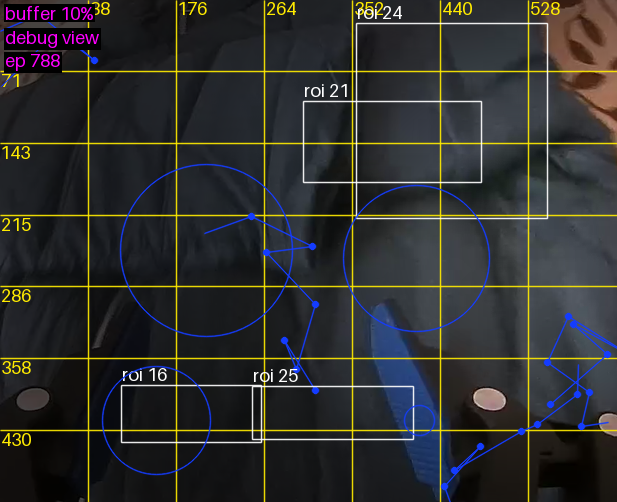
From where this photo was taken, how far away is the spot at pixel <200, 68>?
24.7 cm
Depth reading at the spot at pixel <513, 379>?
16.1 cm
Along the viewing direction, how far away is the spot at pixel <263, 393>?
18.6 cm
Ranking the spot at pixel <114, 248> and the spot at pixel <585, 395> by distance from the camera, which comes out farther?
The spot at pixel <114, 248>
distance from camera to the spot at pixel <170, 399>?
19.5 cm
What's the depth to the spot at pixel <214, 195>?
22.3 cm
